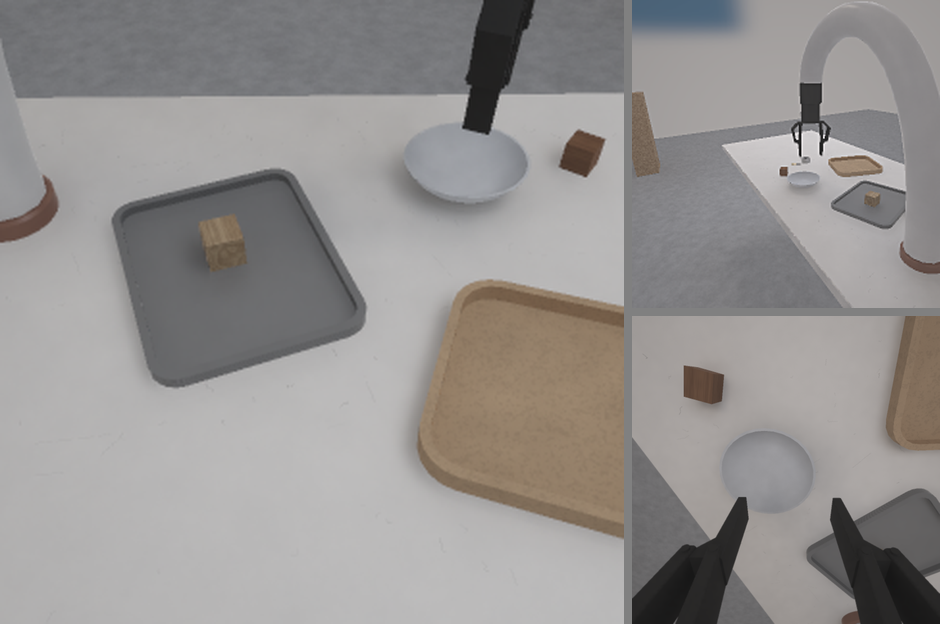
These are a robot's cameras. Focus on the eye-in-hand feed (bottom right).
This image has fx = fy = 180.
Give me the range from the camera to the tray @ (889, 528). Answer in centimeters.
Around 29 cm.
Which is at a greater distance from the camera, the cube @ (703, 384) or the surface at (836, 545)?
I think the surface at (836, 545).
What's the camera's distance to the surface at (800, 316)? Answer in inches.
That's 7 in.
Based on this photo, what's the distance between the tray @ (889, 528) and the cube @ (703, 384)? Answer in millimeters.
I get 329 mm.
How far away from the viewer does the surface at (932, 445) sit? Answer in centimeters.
The camera is 21 cm from the surface at (932, 445).
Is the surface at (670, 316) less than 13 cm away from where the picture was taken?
nope
